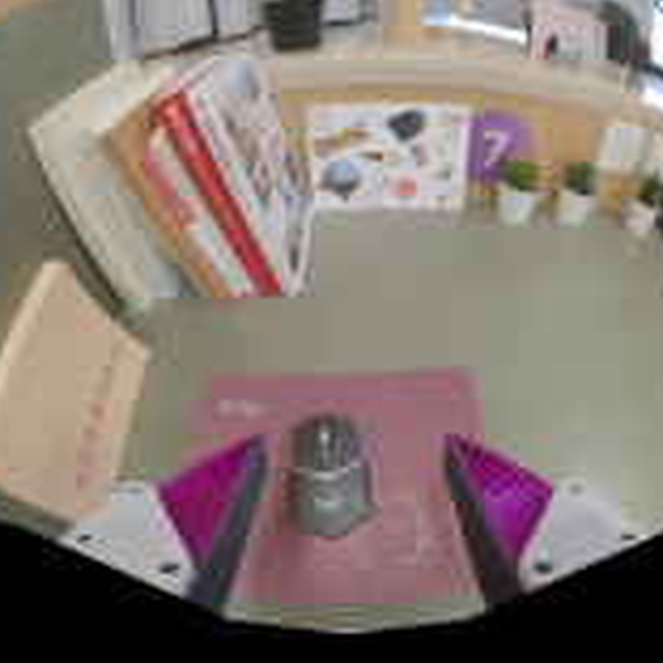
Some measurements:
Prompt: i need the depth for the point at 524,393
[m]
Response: approximately 0.324 m

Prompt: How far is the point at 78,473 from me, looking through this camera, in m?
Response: approximately 0.257 m

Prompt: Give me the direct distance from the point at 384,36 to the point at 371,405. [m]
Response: approximately 0.459 m

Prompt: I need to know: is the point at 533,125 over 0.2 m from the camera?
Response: yep

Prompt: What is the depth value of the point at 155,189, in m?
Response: approximately 0.294 m

